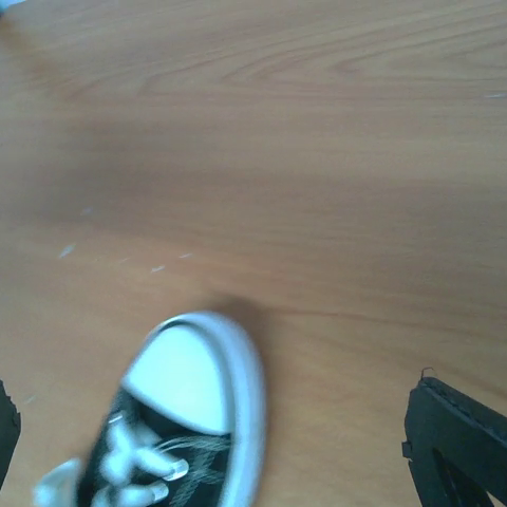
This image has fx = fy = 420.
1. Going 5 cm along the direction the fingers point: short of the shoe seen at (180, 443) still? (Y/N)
Y
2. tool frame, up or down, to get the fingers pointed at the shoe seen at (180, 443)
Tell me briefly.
Shift down.
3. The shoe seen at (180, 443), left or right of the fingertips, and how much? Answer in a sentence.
Seen from the wrist camera, the shoe seen at (180, 443) is offset from the fingertips by 1.4 cm left.
